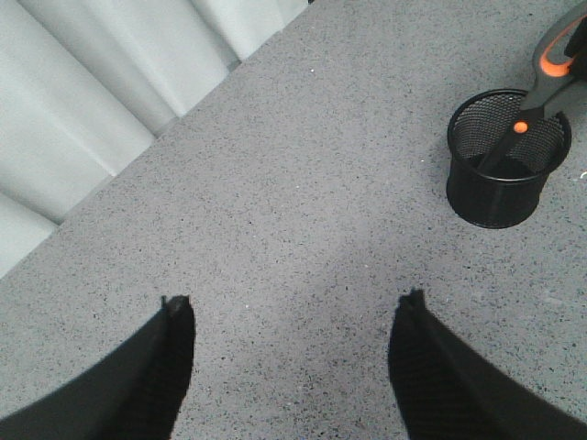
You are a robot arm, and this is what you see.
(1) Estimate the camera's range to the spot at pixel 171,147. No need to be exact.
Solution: Estimated at 56 centimeters.
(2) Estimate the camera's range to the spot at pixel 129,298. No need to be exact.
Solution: Estimated at 48 centimeters.
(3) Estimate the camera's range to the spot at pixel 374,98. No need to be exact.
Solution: Estimated at 52 centimeters.
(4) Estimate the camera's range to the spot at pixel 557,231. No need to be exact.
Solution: Estimated at 41 centimeters.
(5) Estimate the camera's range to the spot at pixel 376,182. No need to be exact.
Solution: Estimated at 47 centimeters.
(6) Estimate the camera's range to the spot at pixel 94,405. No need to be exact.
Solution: Estimated at 7 centimeters.
